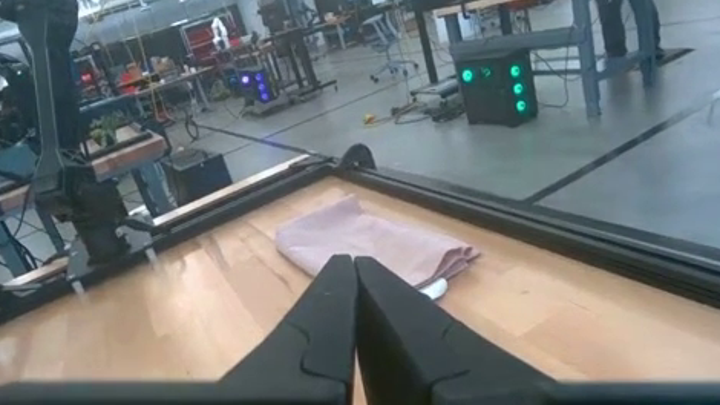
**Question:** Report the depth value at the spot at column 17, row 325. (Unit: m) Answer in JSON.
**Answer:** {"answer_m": 0.61}

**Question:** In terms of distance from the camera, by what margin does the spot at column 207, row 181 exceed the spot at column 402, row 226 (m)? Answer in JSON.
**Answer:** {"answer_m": 2.23}

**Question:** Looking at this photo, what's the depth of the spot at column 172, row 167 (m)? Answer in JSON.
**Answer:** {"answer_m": 2.76}

